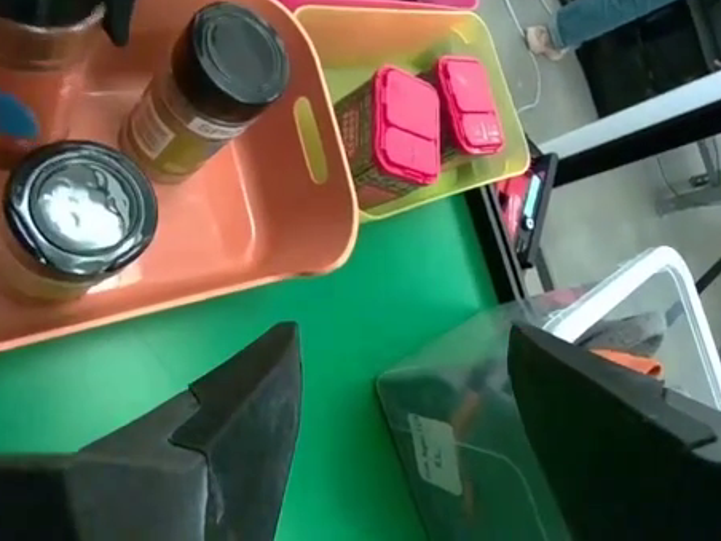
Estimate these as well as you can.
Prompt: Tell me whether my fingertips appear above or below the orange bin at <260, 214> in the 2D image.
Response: In the 2D image, the fingertips are below the orange bin at <260, 214>.

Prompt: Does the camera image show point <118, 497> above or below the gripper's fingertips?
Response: In the camera image, point <118, 497> is below the gripper's fingertips.

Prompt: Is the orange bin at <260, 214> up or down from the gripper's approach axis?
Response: It's down in the gripper's frame.

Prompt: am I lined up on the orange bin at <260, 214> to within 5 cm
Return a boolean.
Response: false

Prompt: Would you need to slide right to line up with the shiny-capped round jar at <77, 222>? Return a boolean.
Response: false

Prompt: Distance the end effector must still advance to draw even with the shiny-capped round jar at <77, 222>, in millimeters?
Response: It's 58 mm.

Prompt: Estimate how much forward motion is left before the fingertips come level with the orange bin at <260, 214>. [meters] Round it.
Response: 0.21 m along the approach axis.

